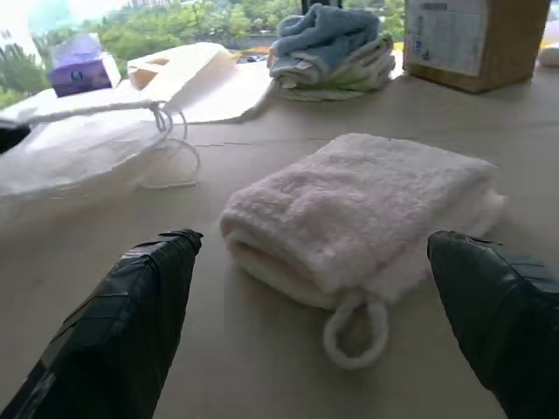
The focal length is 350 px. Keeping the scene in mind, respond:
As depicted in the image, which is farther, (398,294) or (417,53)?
(417,53)

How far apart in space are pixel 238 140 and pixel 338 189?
8.27 inches

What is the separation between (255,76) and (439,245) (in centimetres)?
46.1

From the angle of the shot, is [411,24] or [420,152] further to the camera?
[411,24]

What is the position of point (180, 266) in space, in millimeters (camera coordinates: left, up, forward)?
(24, -14, 85)

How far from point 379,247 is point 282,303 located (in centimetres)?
5.6

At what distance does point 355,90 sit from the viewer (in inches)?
16.83

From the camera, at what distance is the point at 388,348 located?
5.47 inches

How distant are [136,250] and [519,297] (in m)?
0.079

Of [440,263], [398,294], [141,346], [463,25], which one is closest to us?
[141,346]

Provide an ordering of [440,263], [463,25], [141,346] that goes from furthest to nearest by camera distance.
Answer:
[463,25], [440,263], [141,346]

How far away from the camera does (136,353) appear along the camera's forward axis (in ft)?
0.199

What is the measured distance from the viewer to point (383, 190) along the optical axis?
18.0cm

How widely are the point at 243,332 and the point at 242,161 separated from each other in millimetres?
193

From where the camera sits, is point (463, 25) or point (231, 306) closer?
point (231, 306)

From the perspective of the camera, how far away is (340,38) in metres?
0.412

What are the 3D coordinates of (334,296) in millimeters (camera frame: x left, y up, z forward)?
(-27, -40, 162)

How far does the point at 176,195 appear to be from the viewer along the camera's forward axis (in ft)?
0.952

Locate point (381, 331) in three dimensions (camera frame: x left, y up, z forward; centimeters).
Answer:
(-4.4, -5.1, 14.6)

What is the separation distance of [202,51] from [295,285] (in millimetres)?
489

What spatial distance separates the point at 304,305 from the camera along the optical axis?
170mm

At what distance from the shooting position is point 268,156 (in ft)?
1.059

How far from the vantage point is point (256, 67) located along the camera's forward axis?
52.8 centimetres
